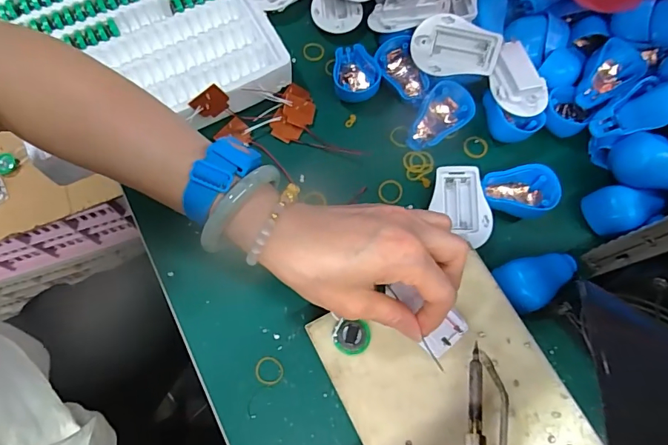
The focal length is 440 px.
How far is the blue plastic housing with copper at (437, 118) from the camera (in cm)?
42.5
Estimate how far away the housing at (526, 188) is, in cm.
40.4
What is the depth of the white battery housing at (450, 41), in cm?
42.5
